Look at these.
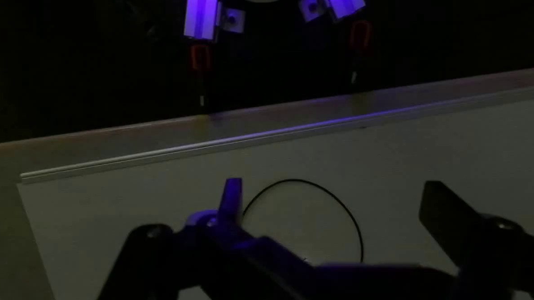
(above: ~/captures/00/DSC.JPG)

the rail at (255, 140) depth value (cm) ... 54.5
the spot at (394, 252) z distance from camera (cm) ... 55.7
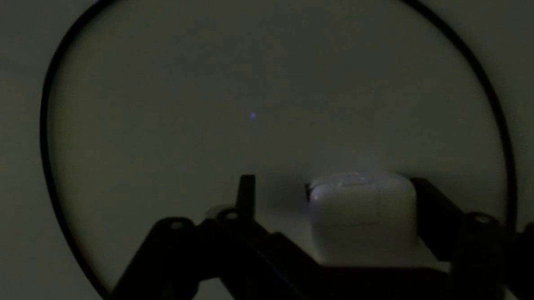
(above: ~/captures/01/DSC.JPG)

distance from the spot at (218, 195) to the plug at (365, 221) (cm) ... 7.5
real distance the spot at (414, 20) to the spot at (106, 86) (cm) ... 15.5
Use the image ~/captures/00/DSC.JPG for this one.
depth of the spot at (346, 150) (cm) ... 54.0
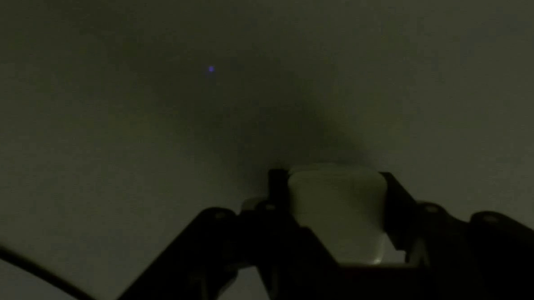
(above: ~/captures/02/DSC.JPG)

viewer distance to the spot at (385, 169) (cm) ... 17.5
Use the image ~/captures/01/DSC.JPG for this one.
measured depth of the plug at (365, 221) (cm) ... 13.9
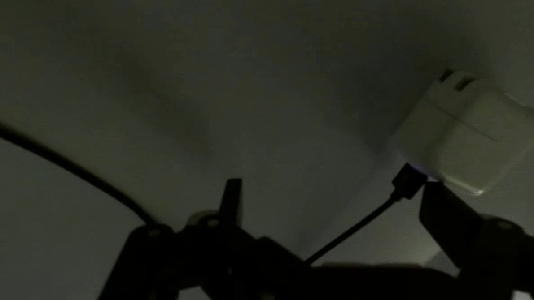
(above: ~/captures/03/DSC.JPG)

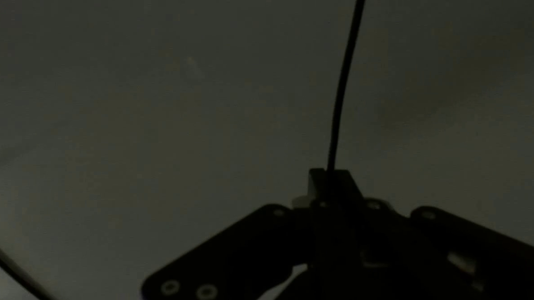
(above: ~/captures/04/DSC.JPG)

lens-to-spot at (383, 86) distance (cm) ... 17.1
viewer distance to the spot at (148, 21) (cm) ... 15.5
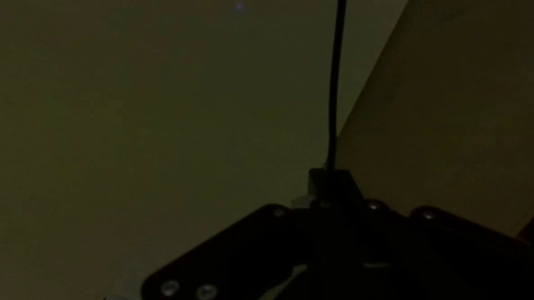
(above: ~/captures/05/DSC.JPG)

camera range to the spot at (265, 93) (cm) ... 19.5
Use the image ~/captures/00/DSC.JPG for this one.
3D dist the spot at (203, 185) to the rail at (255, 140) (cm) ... 11.9
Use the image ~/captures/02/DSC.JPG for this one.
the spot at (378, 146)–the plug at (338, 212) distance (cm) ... 4.6
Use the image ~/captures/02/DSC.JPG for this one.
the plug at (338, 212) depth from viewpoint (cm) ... 15.0
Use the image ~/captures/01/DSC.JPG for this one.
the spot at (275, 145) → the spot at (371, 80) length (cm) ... 5.7
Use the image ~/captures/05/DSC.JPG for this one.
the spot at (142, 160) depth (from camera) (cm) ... 21.1
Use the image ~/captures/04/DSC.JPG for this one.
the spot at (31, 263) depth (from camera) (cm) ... 22.2
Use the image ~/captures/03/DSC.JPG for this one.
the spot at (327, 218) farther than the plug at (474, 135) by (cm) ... 5.6
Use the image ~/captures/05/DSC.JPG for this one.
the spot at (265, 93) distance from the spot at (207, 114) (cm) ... 3.7
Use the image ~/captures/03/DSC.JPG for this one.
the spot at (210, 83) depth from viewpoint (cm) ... 14.9
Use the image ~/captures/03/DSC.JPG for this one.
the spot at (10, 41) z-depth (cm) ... 13.3
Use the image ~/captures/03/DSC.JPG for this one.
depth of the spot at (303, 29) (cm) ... 14.2
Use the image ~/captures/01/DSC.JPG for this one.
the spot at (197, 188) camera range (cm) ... 17.1
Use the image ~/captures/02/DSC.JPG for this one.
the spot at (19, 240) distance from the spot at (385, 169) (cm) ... 19.4
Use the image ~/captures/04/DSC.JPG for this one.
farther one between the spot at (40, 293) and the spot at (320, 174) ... spot at (40, 293)
